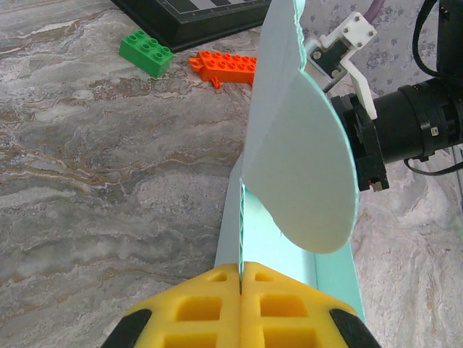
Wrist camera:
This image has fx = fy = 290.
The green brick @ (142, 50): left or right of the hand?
left
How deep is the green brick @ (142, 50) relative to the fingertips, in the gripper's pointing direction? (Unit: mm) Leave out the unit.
258
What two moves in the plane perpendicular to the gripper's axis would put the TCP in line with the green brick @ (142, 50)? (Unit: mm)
left: 103, then up: 61
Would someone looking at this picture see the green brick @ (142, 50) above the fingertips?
yes
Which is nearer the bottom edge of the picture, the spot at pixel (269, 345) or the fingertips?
the spot at pixel (269, 345)
